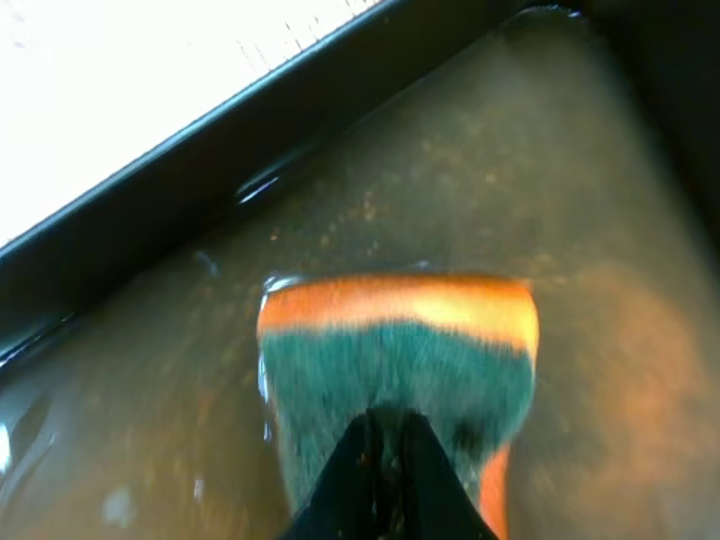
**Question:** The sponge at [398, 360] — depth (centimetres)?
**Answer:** 9.0 centimetres.

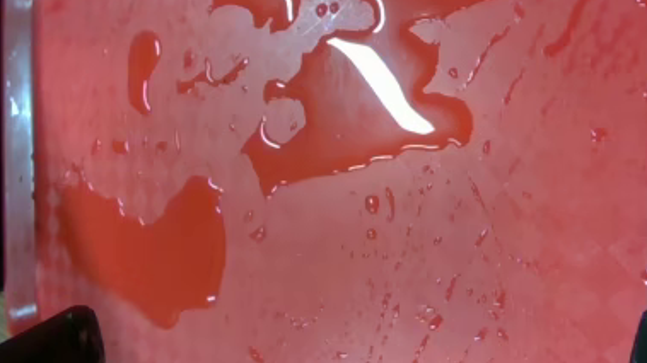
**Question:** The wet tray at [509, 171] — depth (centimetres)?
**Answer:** 19.3 centimetres.

